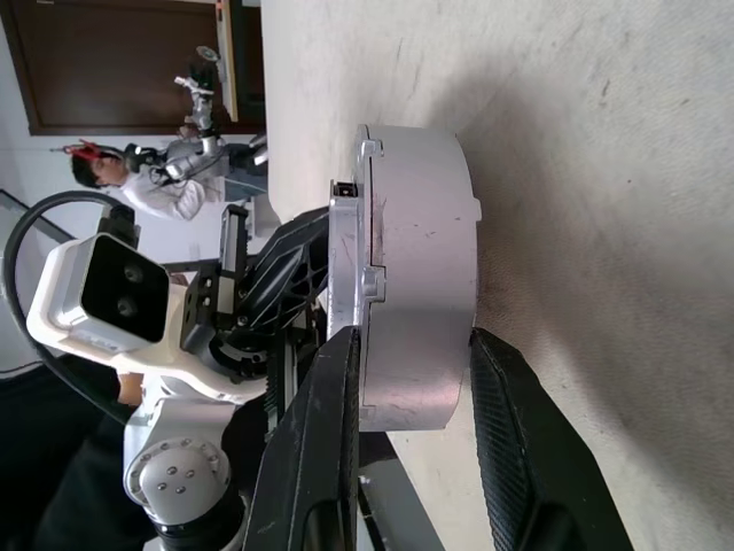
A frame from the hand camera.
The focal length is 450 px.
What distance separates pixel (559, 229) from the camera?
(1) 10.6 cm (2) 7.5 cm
(1)

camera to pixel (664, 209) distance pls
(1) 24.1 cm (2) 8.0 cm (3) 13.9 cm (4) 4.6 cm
(2)

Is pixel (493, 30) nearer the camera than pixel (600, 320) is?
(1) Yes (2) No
(2)

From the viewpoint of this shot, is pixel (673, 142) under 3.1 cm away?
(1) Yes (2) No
(2)

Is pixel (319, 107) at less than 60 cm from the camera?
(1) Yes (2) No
(1)

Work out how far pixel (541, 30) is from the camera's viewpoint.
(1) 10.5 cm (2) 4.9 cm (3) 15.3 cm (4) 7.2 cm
(1)

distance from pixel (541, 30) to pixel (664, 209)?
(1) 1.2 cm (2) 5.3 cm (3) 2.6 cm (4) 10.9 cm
(2)

